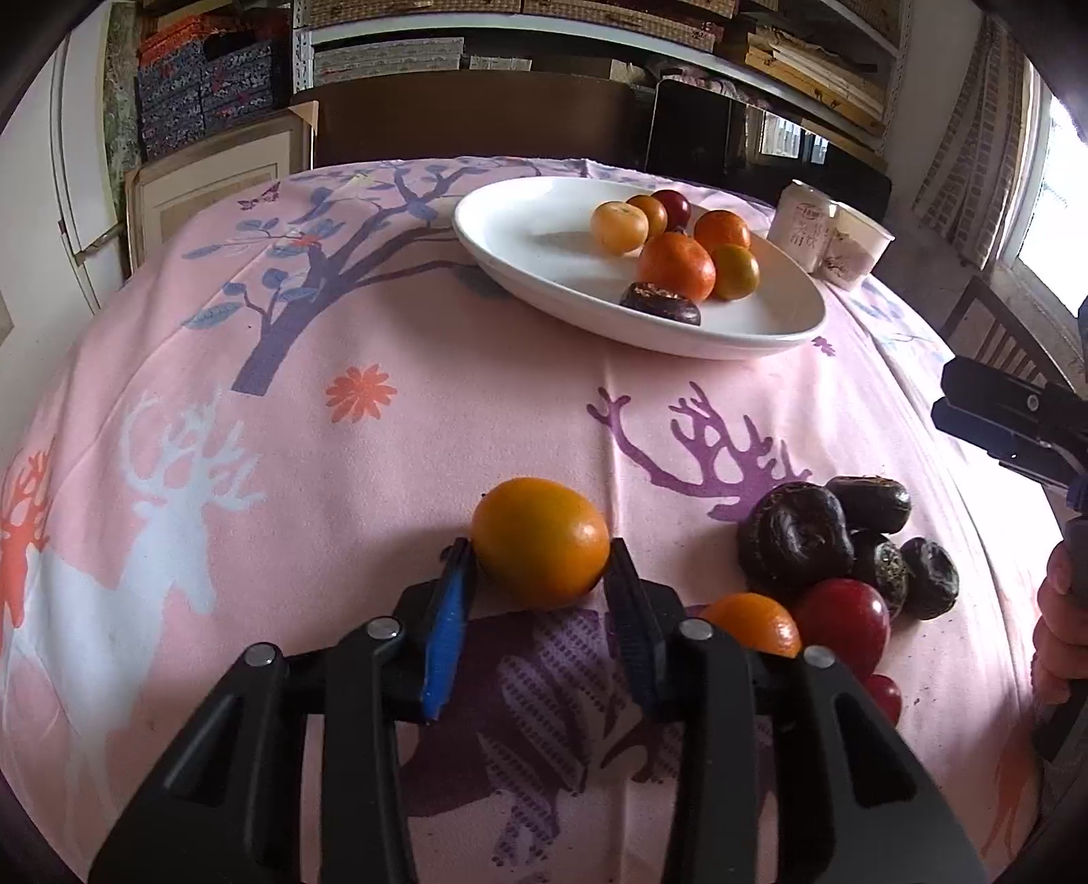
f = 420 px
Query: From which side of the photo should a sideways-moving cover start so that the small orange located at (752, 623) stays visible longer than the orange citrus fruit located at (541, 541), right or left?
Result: left
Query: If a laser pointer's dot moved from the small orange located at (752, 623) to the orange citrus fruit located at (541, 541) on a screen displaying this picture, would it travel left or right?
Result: left
